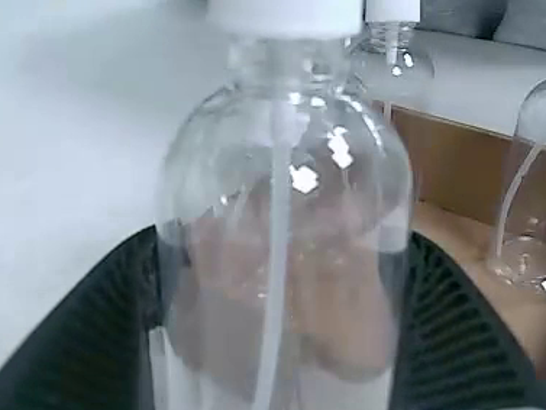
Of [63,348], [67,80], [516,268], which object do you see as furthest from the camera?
[67,80]

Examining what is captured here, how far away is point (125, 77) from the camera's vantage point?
0.482m

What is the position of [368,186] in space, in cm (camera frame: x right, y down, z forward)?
(1.6, -0.3, 10.6)

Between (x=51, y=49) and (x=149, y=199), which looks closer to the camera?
(x=149, y=199)

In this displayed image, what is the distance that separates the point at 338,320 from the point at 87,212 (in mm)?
269

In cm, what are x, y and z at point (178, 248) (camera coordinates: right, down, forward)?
(-1.6, 0.7, 11.6)

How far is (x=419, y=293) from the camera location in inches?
4.28

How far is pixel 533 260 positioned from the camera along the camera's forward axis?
29.5cm

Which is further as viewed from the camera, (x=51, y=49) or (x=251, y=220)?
(x=51, y=49)

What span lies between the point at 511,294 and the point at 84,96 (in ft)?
1.028

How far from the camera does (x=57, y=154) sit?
1.324ft

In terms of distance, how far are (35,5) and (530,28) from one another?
43.2 centimetres

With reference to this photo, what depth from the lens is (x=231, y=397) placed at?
125 millimetres

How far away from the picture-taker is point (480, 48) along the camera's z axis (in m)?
0.501

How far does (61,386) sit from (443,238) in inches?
10.20

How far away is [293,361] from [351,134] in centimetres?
4.3

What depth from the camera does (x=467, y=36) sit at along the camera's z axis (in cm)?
50.5

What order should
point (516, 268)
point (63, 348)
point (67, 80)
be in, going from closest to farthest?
point (63, 348), point (516, 268), point (67, 80)

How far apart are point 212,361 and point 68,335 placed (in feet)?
0.103

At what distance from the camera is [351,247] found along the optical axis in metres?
0.108

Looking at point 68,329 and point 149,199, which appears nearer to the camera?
point 68,329

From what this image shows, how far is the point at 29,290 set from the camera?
0.313 m

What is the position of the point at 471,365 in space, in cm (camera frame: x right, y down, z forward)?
(2.8, 2.2, 9.2)
